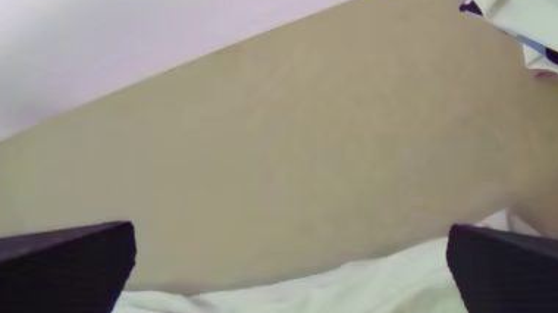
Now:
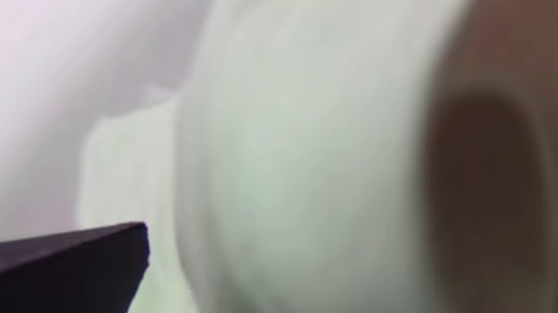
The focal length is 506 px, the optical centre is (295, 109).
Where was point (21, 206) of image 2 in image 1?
out of view
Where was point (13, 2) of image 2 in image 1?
out of view
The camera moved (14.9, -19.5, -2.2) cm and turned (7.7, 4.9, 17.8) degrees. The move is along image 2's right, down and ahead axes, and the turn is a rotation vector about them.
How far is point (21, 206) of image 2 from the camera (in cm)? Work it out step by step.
Same point in image 1: out of view, so can't triangulate
Depth ≈ 48.4 cm
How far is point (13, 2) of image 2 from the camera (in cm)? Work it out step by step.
Same point in image 1: out of view, so can't triangulate
Depth ≈ 30.1 cm
